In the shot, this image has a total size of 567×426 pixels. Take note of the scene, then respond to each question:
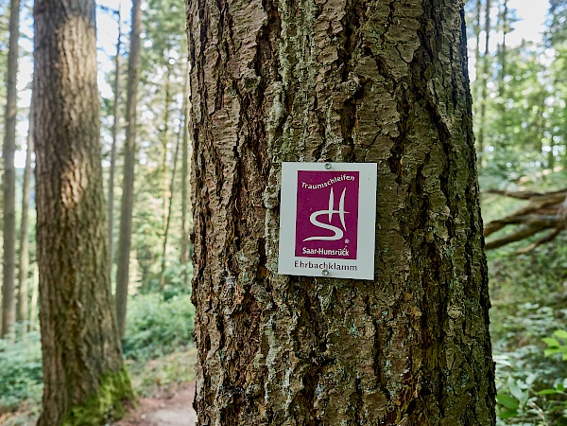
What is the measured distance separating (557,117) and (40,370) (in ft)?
35.9

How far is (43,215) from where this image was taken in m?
3.76

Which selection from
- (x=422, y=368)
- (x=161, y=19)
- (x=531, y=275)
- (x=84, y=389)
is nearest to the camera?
(x=422, y=368)

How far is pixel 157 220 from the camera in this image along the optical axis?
603 inches

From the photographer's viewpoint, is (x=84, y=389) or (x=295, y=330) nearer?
(x=295, y=330)

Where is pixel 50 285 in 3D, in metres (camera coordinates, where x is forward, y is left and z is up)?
(3.74, 2.12, -0.66)

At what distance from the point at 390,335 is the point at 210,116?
62 cm

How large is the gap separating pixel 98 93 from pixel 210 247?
379cm

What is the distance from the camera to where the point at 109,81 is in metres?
12.3

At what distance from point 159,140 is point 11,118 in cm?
529

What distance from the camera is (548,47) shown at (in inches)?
358

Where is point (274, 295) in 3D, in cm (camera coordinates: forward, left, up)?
(86, 2, -17)

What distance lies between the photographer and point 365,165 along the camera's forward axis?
2.71ft

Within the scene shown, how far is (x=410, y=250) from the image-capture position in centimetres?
82

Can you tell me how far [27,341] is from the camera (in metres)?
8.73

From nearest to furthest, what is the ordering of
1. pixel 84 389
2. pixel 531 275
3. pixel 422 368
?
pixel 422 368 < pixel 84 389 < pixel 531 275

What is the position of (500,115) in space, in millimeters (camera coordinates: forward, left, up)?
(9375, -4949, 2232)

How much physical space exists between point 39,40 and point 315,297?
4188mm

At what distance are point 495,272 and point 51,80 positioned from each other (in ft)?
20.4

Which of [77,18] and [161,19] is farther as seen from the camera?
[161,19]

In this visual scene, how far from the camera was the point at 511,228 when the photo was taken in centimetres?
732

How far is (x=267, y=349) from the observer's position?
33.8 inches

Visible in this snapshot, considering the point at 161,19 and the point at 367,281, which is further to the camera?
the point at 161,19
